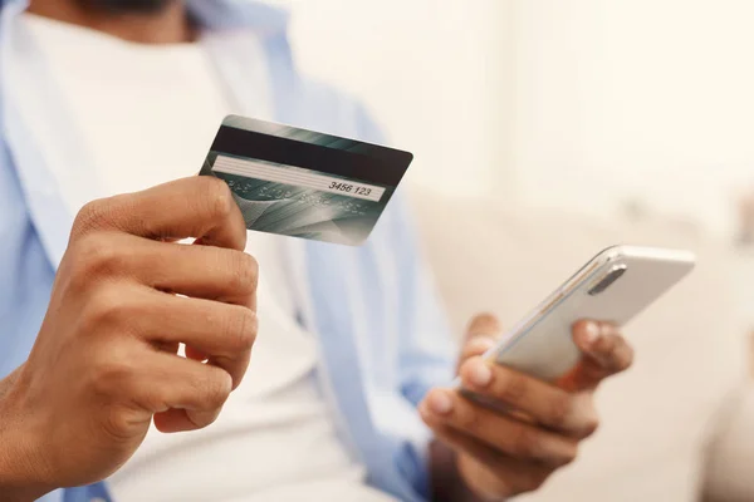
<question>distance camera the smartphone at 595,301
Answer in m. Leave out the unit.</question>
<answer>0.623</answer>
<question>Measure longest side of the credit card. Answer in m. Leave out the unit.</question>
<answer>0.078</answer>
